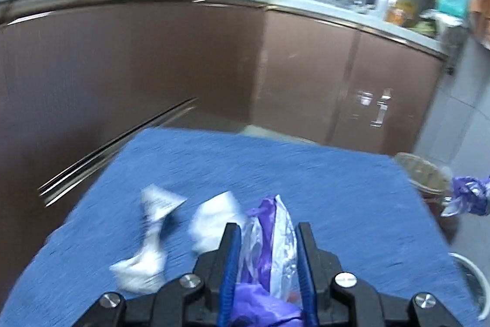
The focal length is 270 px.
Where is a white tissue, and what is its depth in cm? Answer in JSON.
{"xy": [222, 209], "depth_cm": 30.9}
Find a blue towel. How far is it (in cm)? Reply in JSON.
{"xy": [362, 207], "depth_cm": 43.2}
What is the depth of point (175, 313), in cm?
6.2
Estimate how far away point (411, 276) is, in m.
0.313
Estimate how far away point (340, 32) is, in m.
1.123
